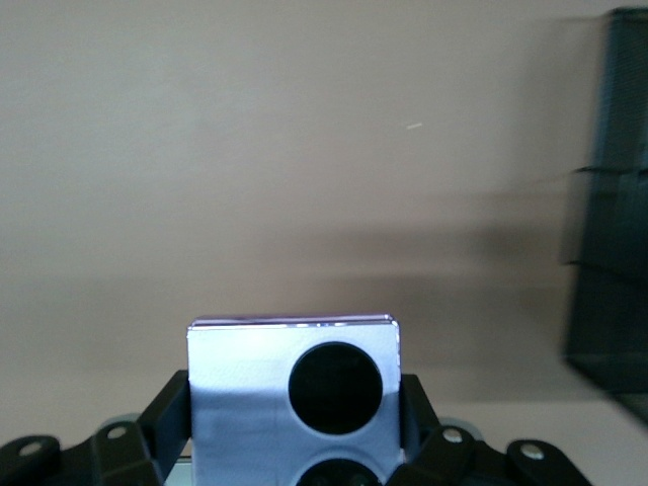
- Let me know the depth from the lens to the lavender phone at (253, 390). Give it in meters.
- 0.139 m.
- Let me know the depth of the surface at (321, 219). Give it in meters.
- 0.365 m.
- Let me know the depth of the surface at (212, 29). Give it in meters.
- 0.333 m.
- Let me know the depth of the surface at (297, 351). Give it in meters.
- 0.141 m.
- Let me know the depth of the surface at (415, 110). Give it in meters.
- 0.349 m.
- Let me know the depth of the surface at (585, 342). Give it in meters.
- 0.378 m.
